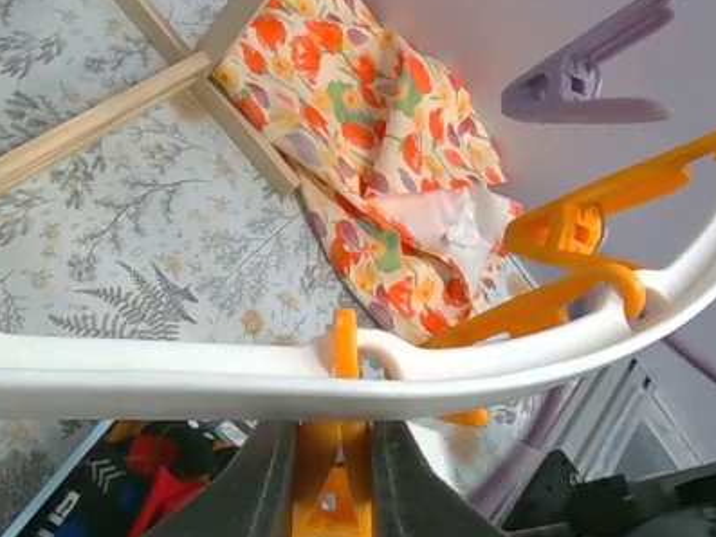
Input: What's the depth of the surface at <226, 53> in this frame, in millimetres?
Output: About 678 millimetres from the camera.
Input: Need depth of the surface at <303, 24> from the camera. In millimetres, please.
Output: Roughly 788 millimetres from the viewpoint.
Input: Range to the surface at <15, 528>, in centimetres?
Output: I'd estimate 43.1 centimetres.
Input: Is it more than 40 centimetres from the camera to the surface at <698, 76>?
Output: Yep
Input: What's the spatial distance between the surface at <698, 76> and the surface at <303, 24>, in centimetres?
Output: It comes to 39.0 centimetres.
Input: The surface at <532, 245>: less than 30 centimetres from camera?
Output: Yep
